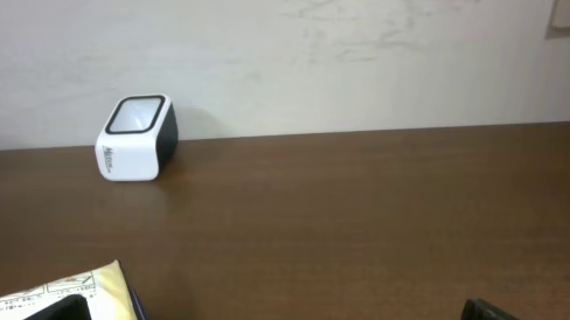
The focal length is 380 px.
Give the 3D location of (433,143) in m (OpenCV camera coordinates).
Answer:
(0.222, -0.025, 0.573)

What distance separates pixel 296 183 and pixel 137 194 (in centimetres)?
21.3

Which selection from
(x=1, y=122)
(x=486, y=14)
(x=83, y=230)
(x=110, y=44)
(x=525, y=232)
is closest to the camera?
(x=525, y=232)

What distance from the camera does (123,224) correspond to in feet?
1.433

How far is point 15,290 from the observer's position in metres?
0.349

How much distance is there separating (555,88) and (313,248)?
480 millimetres

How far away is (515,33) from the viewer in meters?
0.557

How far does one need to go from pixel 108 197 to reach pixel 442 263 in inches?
16.17

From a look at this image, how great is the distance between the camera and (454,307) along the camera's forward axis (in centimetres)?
30.1

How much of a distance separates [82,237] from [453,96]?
559 mm

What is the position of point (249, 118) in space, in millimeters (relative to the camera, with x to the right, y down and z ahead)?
(-60, -68, 634)

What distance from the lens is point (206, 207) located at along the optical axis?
0.458 m

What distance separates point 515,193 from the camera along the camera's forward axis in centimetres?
44.1

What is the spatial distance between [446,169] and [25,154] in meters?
0.687

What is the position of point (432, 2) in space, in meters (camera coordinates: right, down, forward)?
(0.206, -0.219, 0.544)

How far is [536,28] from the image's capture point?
553 millimetres

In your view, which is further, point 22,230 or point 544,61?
point 544,61

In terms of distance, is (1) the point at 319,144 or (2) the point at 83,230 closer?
(2) the point at 83,230

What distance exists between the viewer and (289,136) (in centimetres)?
63.8

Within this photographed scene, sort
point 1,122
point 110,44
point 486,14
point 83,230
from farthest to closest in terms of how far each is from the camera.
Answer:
point 1,122, point 110,44, point 486,14, point 83,230

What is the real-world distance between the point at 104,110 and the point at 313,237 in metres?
0.451

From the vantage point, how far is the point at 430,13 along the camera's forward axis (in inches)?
21.67

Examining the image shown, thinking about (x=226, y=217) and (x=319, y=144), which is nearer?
(x=226, y=217)
